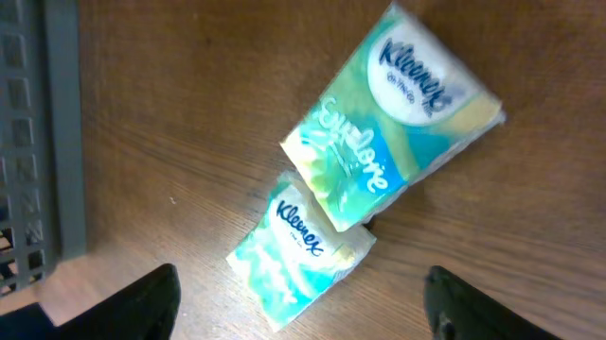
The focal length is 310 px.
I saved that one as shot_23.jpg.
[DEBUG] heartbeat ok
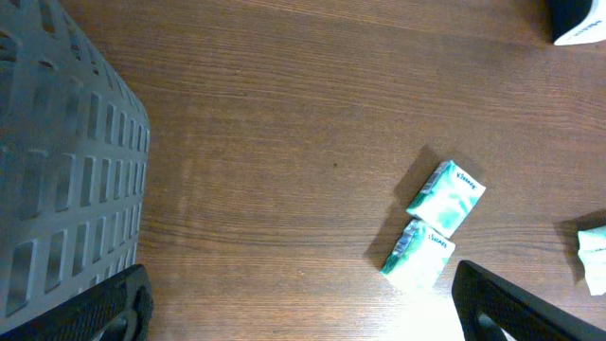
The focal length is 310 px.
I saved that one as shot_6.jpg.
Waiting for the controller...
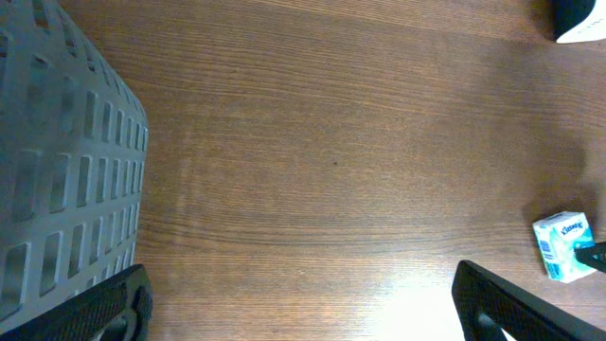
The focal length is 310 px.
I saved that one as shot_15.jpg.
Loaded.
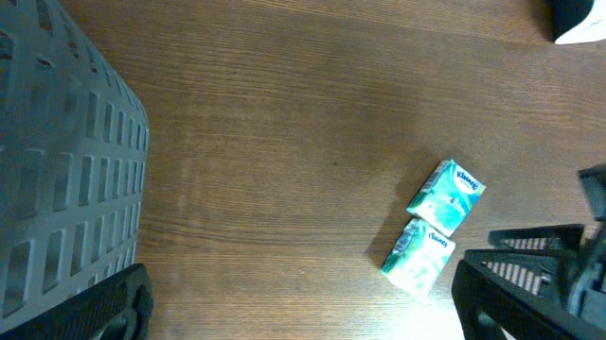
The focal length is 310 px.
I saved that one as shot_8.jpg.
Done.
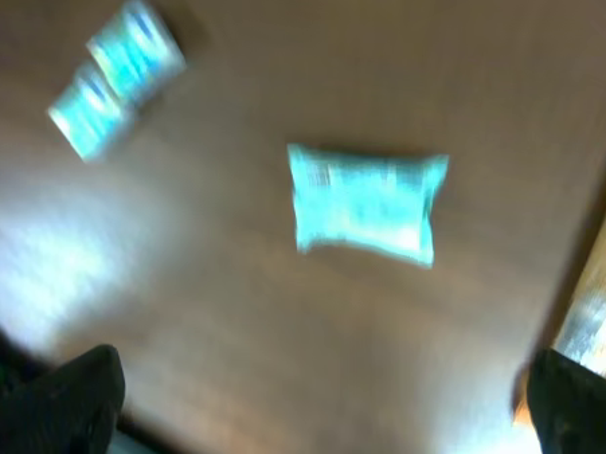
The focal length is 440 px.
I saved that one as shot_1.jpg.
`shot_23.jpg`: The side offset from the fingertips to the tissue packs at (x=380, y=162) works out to 29 mm right.
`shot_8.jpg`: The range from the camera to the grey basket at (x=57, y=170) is 138 mm.
